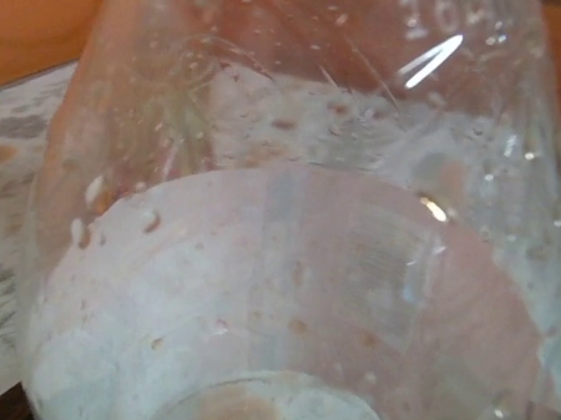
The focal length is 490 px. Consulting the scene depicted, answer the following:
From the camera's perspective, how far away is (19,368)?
0.25 meters

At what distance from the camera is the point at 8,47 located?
1.927ft

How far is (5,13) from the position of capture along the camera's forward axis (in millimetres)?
568

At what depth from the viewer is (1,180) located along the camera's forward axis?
39.0 centimetres

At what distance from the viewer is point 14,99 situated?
1.722 feet

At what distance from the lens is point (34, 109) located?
50.7cm

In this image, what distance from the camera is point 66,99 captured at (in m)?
0.52

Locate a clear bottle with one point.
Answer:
[299, 272]

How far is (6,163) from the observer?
1.352 feet
